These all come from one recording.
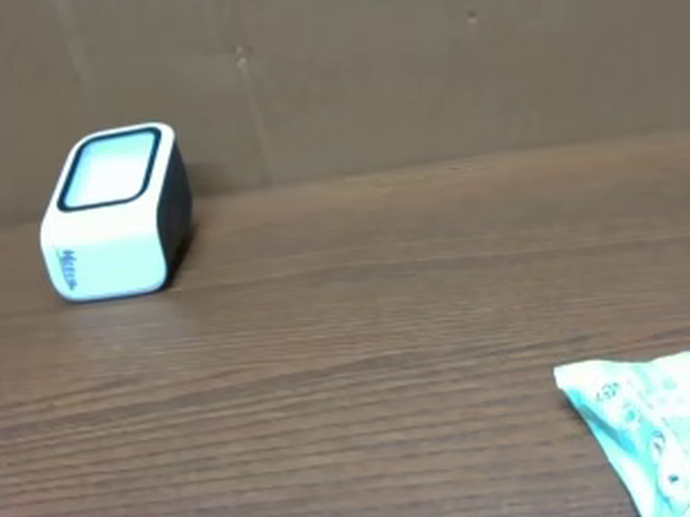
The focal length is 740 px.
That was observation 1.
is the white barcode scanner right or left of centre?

left

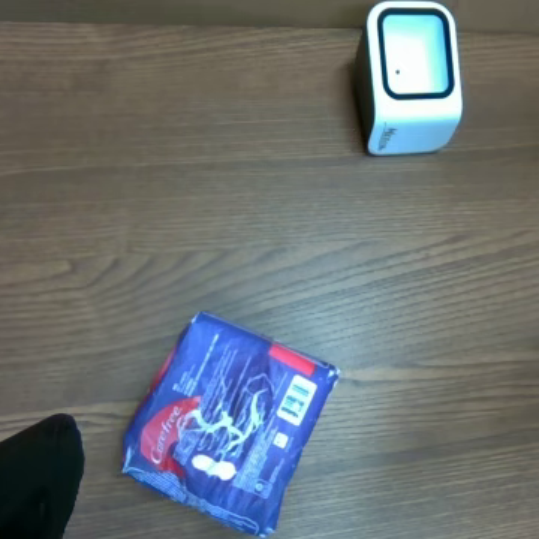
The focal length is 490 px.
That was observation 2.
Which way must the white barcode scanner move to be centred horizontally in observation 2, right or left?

left

